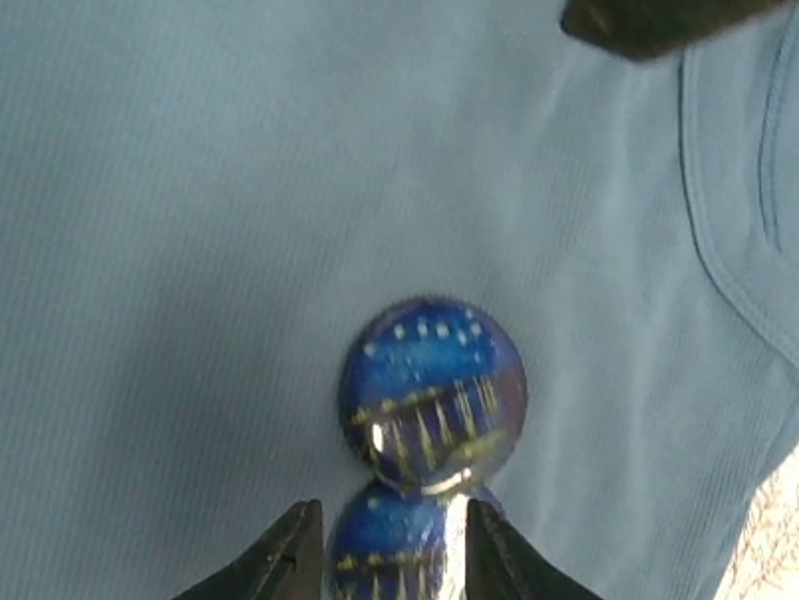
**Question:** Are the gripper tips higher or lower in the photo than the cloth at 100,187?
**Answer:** The gripper tips are lower in the photo.

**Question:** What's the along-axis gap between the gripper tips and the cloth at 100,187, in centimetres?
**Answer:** Estimated 4.1 cm.

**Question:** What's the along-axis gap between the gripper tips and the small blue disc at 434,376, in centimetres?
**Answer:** Estimated 3.4 cm.

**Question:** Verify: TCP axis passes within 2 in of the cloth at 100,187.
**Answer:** No.

